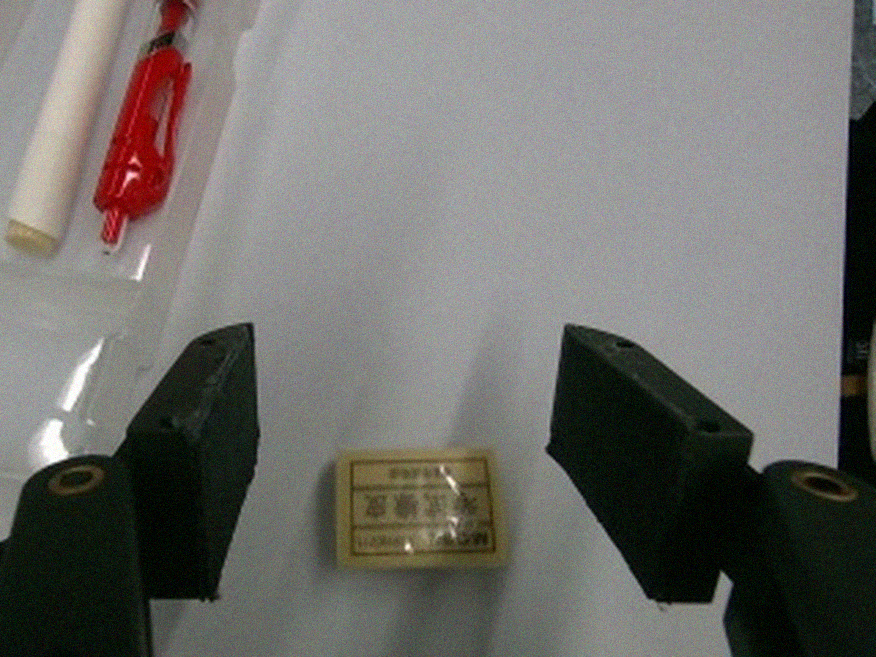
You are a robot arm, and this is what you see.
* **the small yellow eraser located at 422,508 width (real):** 30 millimetres.
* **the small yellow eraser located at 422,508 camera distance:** 116 millimetres.
